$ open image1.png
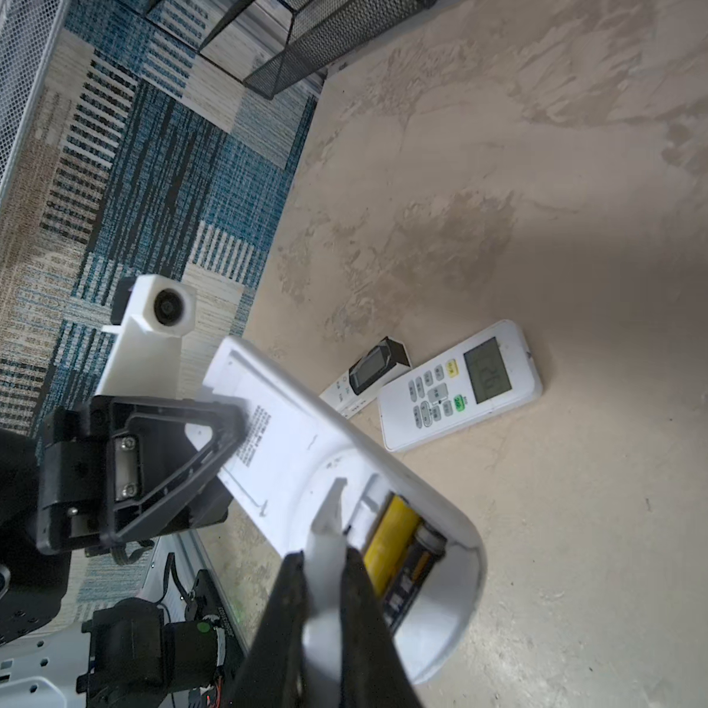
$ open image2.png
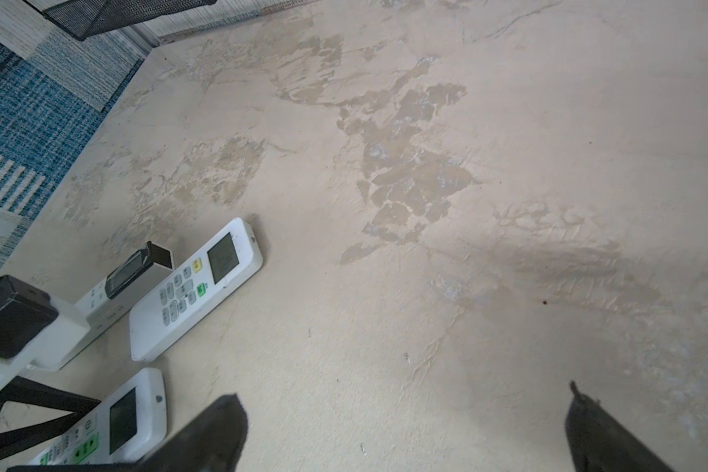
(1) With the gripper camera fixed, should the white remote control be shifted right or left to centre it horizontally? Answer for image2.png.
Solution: Right
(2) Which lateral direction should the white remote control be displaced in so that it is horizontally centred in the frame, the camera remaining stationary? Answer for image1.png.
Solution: Left
